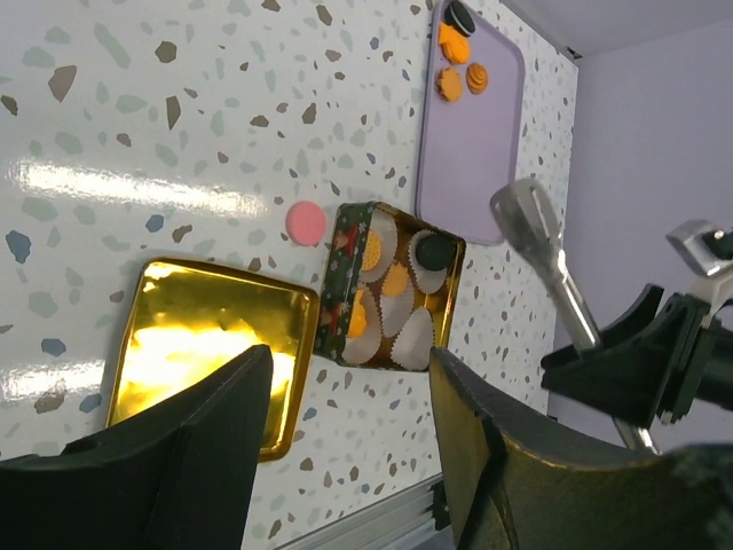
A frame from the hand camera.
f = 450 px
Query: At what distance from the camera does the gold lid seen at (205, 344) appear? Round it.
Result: 39 cm
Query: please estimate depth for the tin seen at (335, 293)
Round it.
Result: 46 cm
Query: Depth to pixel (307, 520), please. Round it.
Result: 49 cm
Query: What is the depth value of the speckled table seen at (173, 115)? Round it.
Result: 36 cm
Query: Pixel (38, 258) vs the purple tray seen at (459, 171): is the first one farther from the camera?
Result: nope
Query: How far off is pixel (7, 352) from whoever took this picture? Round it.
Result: 30 cm
